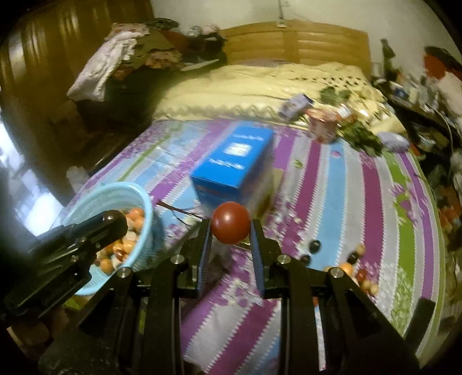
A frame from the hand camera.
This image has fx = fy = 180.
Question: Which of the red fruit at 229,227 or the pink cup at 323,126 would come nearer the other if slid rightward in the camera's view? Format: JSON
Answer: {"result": "the red fruit"}

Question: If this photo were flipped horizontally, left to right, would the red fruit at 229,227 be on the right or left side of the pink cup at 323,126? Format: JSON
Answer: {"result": "right"}

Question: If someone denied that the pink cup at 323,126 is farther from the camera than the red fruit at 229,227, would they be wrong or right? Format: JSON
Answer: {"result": "wrong"}

